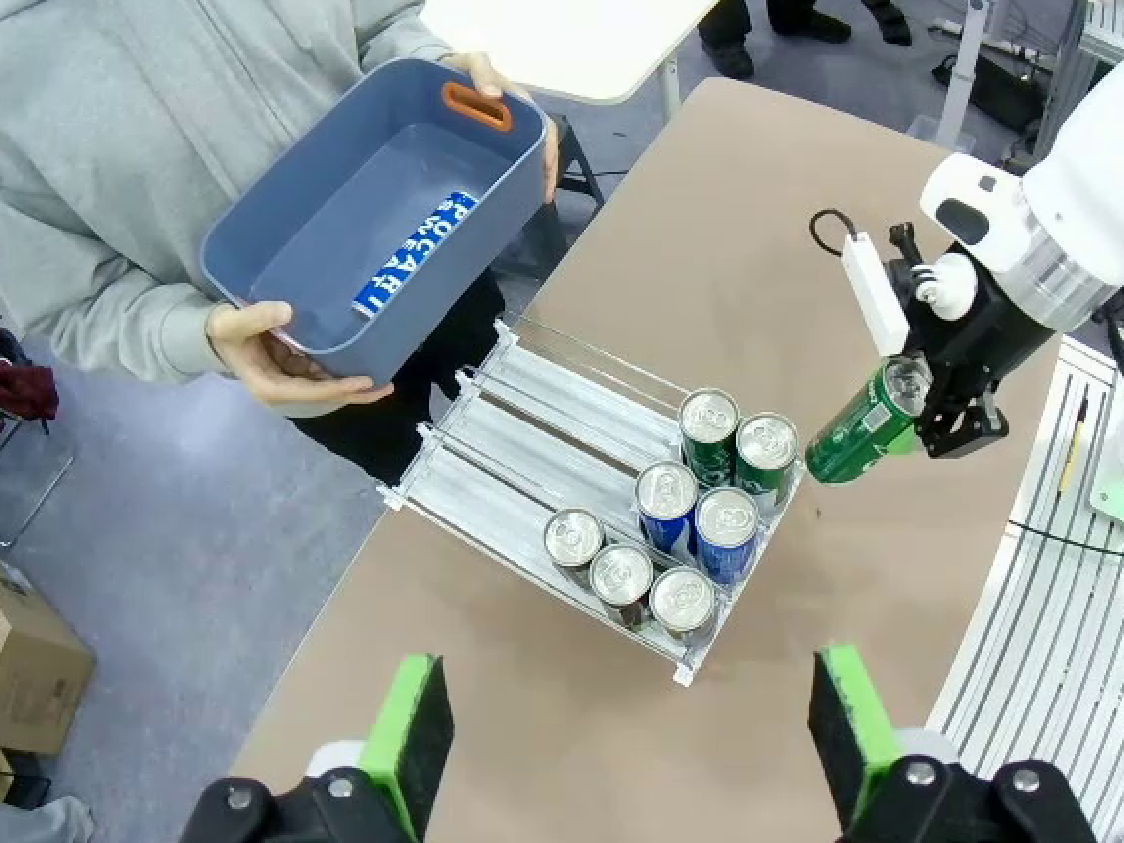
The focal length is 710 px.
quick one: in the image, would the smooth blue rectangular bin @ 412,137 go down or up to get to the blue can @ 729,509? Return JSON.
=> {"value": "down"}
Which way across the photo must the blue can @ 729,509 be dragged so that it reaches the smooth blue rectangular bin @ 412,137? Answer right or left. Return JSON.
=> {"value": "left"}
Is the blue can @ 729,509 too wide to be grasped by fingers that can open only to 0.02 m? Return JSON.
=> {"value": true}
